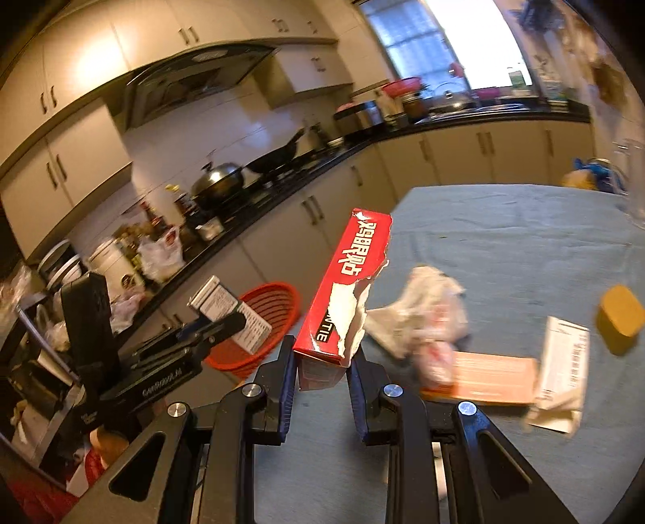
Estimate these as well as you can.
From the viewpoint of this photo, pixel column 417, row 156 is 1324 mm away.
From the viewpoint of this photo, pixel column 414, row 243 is 403 mm away.
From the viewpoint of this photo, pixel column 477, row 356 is 181 mm away.
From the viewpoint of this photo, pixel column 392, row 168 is 1496 mm away.
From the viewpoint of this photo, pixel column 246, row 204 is 1084 mm away.
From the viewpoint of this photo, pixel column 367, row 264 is 127 mm away.
